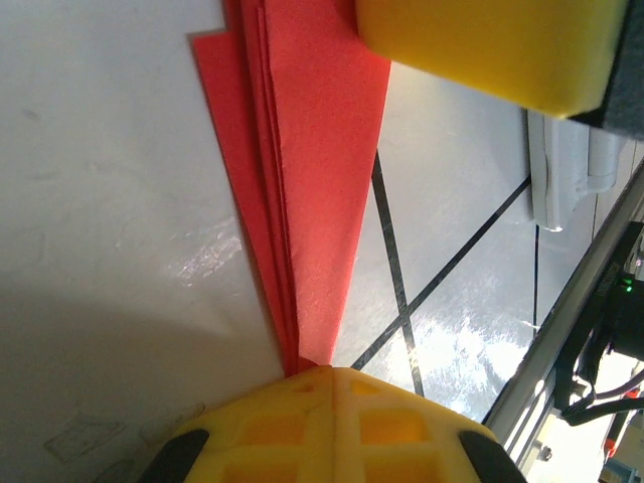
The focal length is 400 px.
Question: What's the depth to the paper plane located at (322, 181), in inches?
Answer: 3.1 inches

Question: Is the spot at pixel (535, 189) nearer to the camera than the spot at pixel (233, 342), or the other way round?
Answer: the spot at pixel (233, 342)

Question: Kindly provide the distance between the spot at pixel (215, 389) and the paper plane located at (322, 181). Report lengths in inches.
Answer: 1.7 inches

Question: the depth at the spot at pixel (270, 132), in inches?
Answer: 2.7 inches

